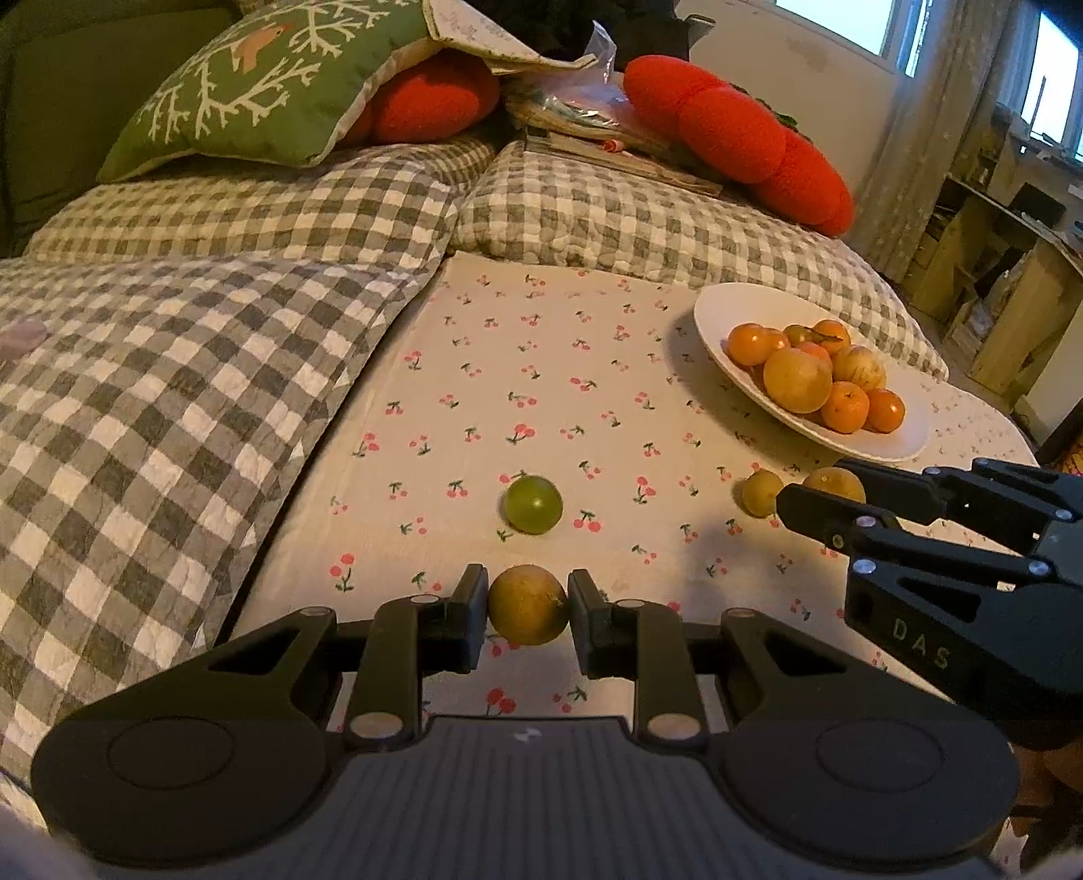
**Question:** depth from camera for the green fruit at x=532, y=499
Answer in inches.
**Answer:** Roughly 9.1 in from the viewpoint.

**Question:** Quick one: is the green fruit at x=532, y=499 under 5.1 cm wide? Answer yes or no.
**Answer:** Yes

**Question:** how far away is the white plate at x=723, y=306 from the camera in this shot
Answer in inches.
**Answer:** Maybe 14.6 in.

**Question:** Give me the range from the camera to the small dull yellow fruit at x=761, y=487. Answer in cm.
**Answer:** Around 26.1 cm.

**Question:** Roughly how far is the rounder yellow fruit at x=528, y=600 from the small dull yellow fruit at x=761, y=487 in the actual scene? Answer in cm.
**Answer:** My estimate is 18.0 cm.

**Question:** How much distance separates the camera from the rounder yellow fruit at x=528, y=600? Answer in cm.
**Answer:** The camera is 14.2 cm from the rounder yellow fruit at x=528, y=600.

